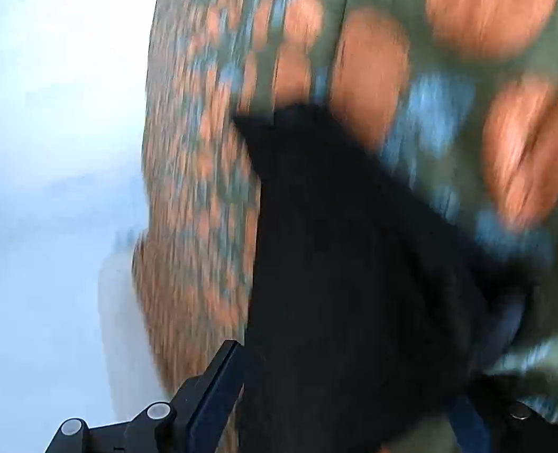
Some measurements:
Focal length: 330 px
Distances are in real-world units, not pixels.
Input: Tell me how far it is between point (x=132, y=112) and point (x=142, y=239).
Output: 0.99 metres
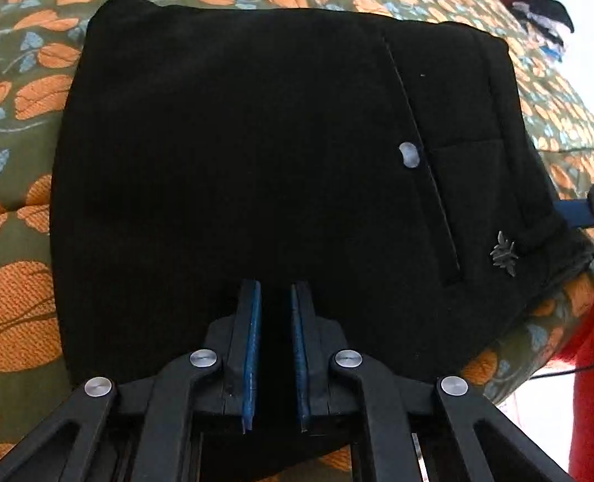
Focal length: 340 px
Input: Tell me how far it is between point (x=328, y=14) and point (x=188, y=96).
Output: 0.09 metres
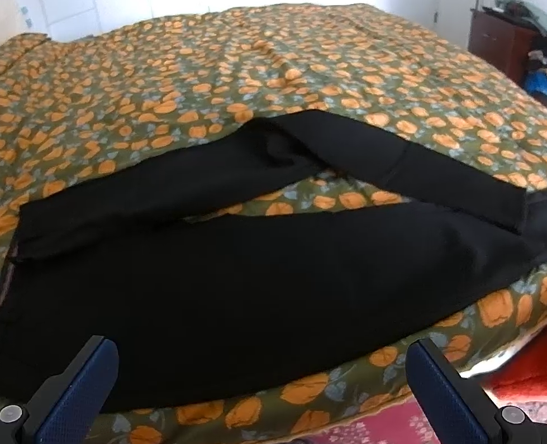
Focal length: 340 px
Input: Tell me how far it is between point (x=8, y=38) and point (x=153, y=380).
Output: 1.63 metres
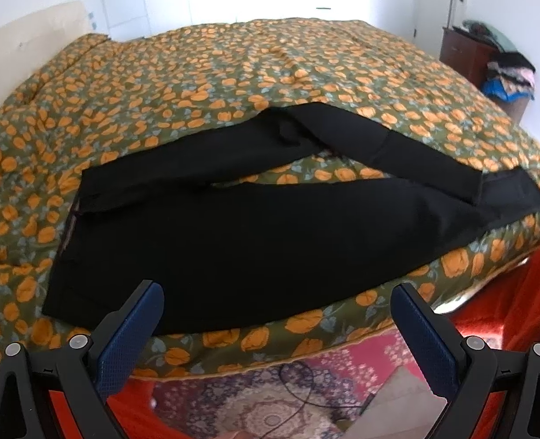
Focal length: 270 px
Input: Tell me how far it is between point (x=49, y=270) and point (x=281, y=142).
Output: 0.47 metres
